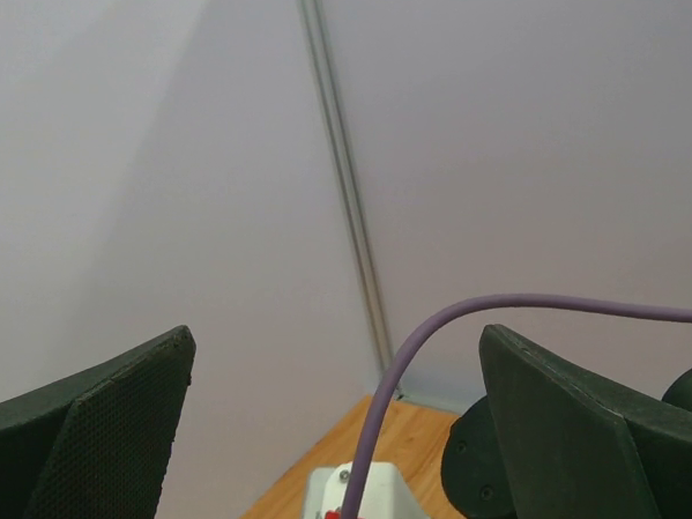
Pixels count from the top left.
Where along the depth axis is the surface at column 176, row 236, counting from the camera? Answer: About 66.4 centimetres.
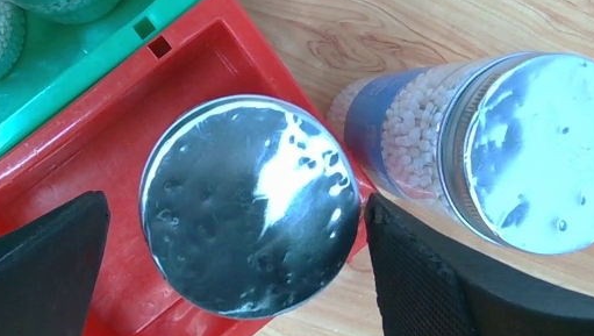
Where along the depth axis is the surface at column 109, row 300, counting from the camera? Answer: About 27.0 centimetres.
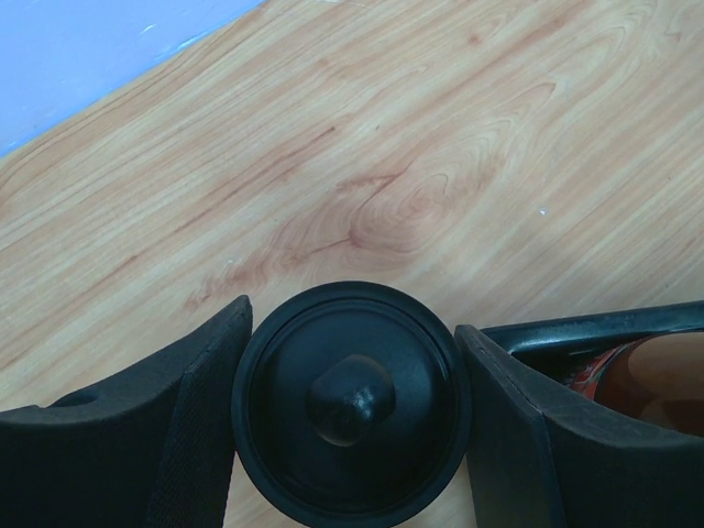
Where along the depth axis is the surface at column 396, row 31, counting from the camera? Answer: About 28.2 centimetres.
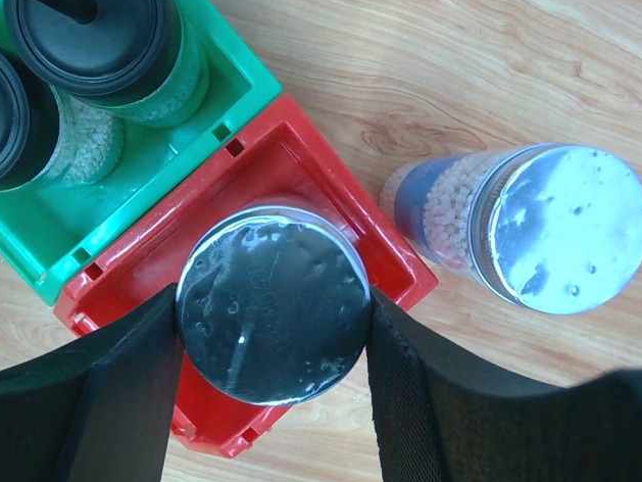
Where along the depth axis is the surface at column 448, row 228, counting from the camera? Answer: About 17.9 centimetres.
